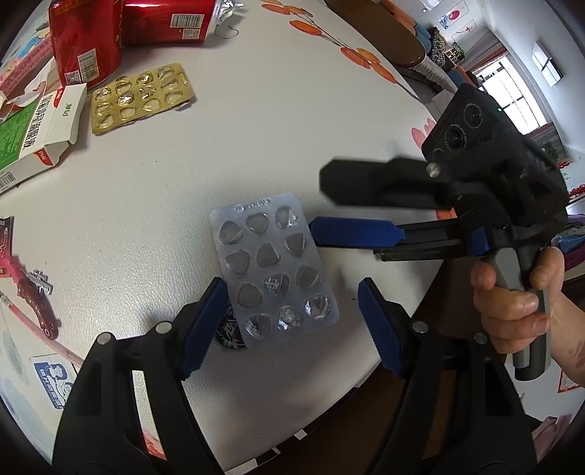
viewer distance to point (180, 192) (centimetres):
12.4
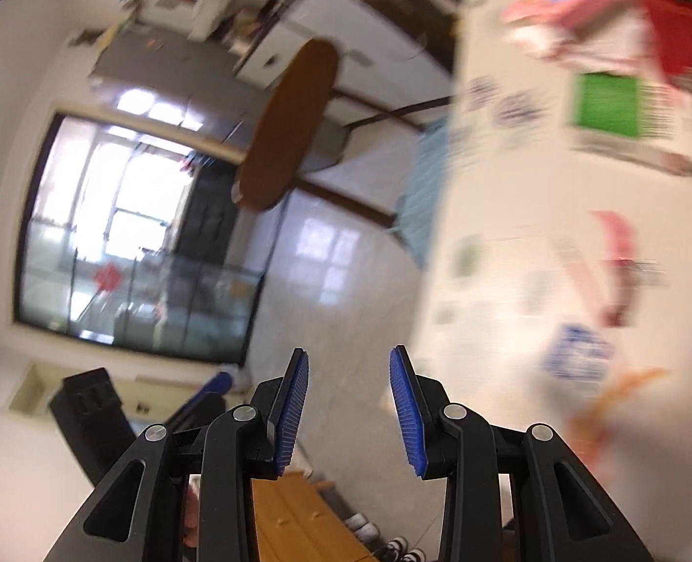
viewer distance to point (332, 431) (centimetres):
140.5
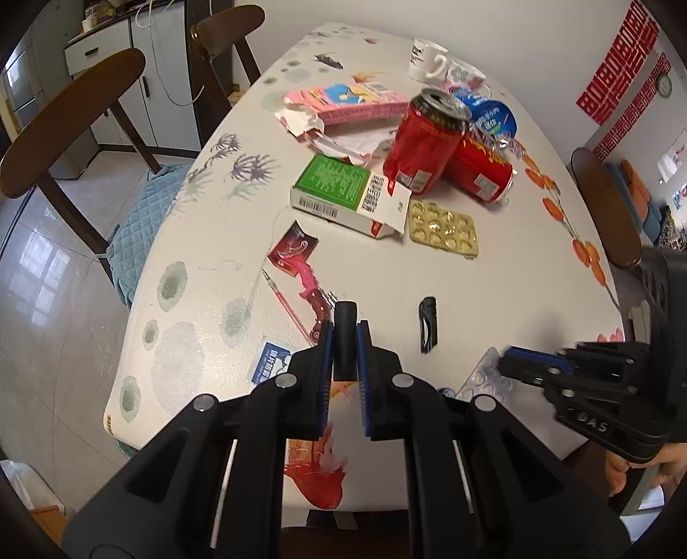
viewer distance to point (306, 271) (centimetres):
22.3
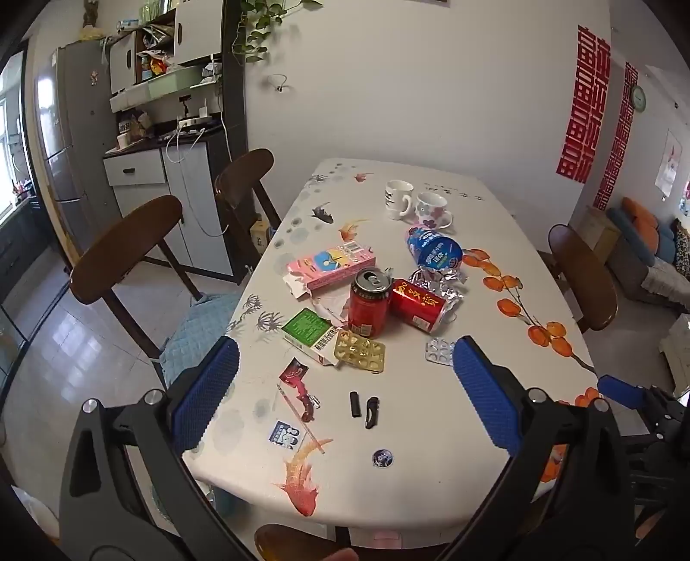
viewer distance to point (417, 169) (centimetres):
115.1
